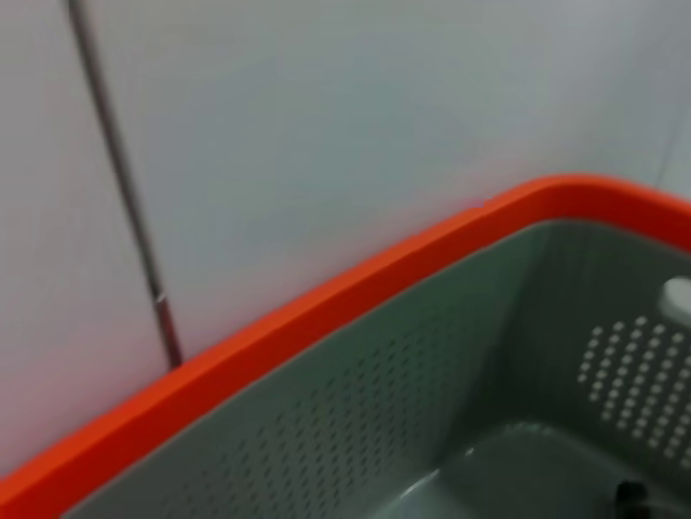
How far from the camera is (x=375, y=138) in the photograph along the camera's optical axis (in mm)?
274

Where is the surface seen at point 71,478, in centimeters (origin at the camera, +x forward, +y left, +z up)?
(22.8, 9.1, -7.3)

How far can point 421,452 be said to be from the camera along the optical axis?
40.5cm

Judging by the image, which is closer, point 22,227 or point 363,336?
point 22,227

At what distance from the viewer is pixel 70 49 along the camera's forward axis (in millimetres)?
183

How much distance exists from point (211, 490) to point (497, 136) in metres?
0.215

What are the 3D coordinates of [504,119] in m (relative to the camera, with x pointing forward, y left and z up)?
(0.329, -0.083, 0.072)

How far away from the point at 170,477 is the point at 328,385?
0.267ft

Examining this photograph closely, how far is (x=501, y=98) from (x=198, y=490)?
226 mm

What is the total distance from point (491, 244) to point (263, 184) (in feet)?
0.470

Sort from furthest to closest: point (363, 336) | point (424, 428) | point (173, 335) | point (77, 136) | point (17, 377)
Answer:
point (424, 428), point (363, 336), point (173, 335), point (17, 377), point (77, 136)

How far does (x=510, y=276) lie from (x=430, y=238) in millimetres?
79

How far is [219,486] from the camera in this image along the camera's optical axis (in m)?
0.288

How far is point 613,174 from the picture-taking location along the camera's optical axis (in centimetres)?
44.1

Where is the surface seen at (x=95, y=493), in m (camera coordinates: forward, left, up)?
(0.236, 0.086, -0.082)

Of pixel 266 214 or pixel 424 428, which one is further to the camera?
pixel 424 428

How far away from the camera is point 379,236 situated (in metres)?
0.307

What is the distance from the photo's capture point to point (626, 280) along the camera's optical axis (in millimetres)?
359

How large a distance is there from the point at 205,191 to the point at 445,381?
20.7 centimetres

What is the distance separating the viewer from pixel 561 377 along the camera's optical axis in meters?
0.417

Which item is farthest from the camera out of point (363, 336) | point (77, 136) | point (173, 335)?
point (363, 336)

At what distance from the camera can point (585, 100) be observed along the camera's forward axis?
372 mm
